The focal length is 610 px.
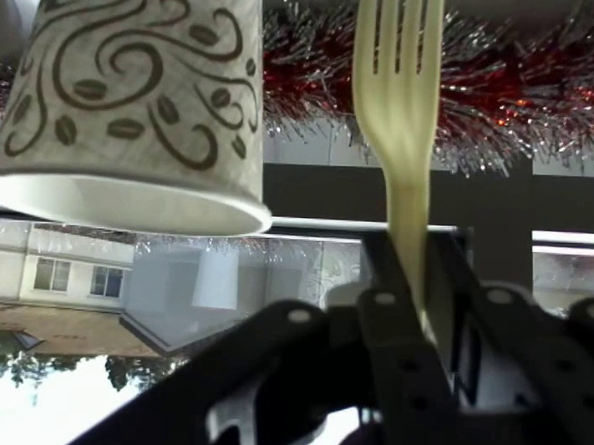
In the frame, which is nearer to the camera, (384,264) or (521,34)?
(384,264)

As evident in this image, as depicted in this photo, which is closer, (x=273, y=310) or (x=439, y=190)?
(x=273, y=310)

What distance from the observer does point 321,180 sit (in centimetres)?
48.9

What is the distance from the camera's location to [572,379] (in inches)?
3.72

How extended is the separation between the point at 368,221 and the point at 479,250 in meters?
0.088

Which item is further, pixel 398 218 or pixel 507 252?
pixel 507 252

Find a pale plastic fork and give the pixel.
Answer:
(400,93)

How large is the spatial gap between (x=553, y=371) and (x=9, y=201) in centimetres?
16.2

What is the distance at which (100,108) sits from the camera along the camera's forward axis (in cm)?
15.3

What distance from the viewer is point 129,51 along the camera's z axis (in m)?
0.158

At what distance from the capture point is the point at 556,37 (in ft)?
0.869

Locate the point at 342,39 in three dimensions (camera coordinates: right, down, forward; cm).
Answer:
(2.1, -8.3, 27.5)

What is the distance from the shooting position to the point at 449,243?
0.509ft

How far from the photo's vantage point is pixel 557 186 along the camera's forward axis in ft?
1.519

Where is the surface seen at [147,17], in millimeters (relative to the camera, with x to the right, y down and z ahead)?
(-40, -55, 161)

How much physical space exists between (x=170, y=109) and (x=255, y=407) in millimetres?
84

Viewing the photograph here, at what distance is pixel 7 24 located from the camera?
0.945 feet

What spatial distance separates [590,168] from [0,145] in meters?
0.420
